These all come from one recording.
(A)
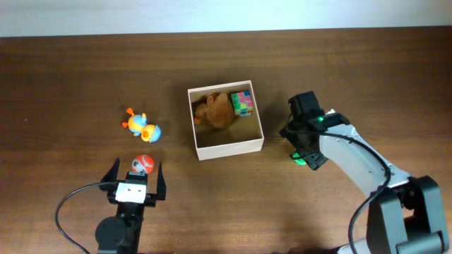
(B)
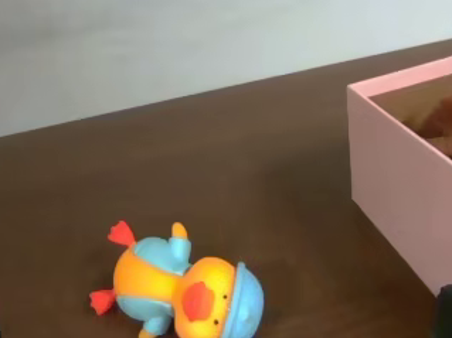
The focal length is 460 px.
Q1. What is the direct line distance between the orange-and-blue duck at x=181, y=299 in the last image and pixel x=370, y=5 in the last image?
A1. 48 cm.

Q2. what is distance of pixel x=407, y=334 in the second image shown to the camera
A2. 27 cm.

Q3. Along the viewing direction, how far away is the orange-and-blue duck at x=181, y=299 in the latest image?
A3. 28 cm.

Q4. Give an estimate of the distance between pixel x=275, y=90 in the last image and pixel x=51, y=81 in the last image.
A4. 29 cm.

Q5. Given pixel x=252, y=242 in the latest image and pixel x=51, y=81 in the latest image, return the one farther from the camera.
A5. Pixel x=51, y=81 in the latest image.

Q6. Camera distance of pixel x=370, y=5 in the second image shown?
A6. 59 cm.

